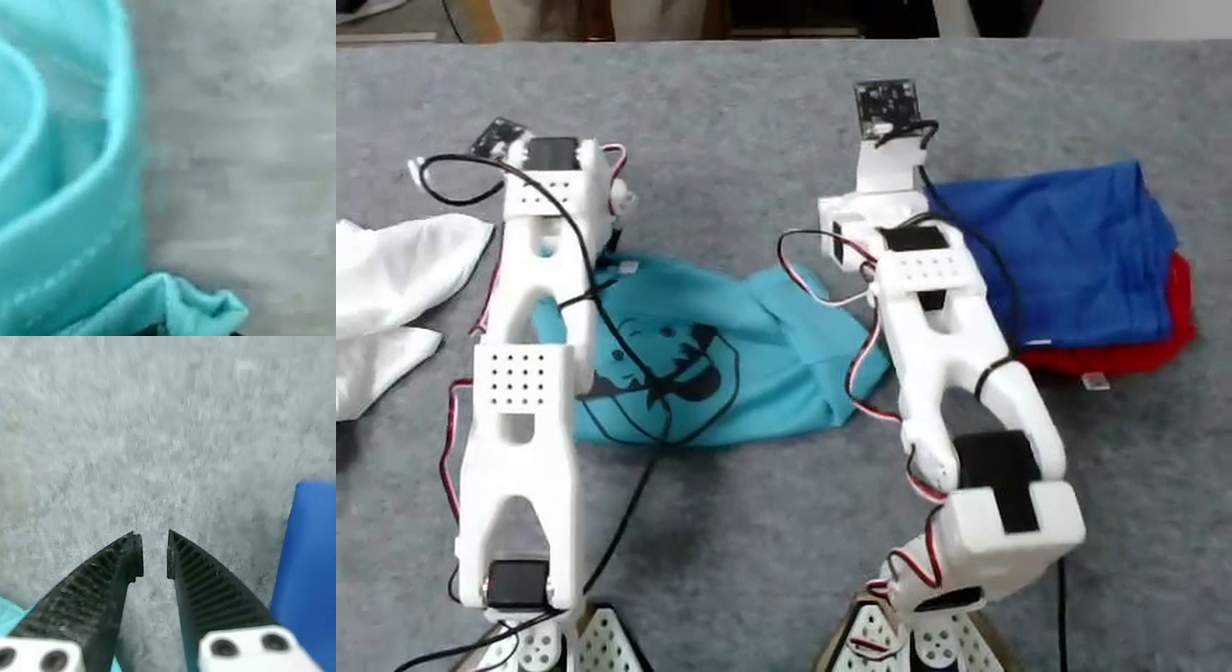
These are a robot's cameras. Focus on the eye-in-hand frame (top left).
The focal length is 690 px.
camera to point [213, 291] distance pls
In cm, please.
12.2 cm
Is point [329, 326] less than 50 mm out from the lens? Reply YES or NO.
NO
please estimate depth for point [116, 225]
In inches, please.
4.4 in
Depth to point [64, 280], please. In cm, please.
11.2 cm
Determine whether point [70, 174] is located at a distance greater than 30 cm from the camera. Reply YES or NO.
NO
